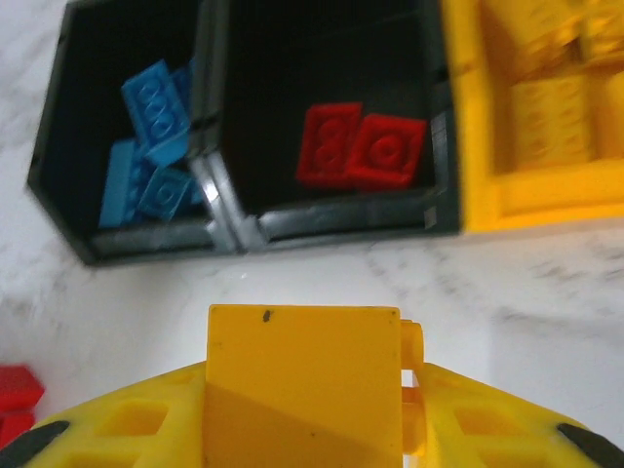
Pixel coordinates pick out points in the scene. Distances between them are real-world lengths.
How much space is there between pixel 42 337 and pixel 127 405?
28.4 centimetres

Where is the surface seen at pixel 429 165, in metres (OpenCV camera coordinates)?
(0.059, -0.036, 0.191)

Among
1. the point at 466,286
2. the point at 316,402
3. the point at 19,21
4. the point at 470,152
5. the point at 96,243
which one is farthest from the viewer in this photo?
the point at 19,21

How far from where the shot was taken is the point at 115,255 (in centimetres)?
25.0

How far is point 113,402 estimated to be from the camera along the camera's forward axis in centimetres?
7.1

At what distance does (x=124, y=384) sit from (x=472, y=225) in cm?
24.2

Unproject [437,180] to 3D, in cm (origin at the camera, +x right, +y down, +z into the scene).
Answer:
(5.8, -2.6, 17.8)

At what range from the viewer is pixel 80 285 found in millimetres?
294

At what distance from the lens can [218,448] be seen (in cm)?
7.5

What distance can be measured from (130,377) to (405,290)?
0.192 m

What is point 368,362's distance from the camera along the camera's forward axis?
0.073 metres

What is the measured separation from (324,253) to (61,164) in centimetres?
17.5

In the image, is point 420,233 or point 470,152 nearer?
point 470,152

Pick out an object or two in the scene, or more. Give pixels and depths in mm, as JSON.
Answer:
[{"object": "yellow lego", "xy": [301, 375], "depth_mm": 74}, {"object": "yellow bin", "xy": [468, 145], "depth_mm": 163}]

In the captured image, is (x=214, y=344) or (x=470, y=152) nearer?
(x=214, y=344)

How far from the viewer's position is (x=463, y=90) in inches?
6.14

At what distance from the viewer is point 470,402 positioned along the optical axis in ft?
0.233

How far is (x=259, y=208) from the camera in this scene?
21.2 cm
